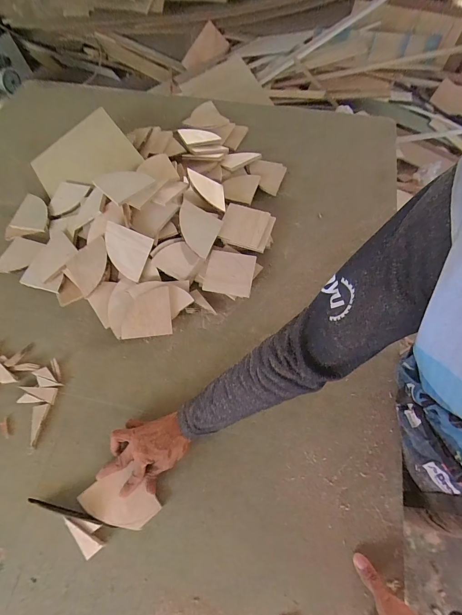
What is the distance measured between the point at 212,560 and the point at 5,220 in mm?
896

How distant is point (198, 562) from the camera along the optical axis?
0.485 metres

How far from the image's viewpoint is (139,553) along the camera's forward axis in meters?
0.489

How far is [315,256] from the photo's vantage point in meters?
0.717

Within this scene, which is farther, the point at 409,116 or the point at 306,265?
the point at 409,116

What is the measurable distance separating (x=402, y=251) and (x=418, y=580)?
4.377ft

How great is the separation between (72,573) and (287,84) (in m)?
1.722

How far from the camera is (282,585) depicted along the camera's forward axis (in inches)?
18.45

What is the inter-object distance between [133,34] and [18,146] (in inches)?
56.27

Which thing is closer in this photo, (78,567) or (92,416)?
(78,567)

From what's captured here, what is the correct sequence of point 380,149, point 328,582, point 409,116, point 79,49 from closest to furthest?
1. point 328,582
2. point 380,149
3. point 409,116
4. point 79,49

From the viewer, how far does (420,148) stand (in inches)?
49.74

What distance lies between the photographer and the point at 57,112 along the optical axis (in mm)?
982

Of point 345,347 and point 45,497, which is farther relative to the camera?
point 45,497

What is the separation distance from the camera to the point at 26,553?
0.488 metres

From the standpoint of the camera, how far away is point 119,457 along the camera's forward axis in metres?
0.519

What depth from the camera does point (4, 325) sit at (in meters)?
0.664

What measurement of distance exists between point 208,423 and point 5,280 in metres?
0.575

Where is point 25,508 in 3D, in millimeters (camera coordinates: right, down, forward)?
(-337, 330, 516)

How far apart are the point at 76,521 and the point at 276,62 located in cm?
170.6

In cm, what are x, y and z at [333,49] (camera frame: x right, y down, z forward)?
(41.7, -105.4, 128.5)

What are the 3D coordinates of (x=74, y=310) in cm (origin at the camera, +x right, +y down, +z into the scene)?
(-33.5, 0.7, 67.4)

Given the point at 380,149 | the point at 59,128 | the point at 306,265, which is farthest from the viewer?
the point at 59,128
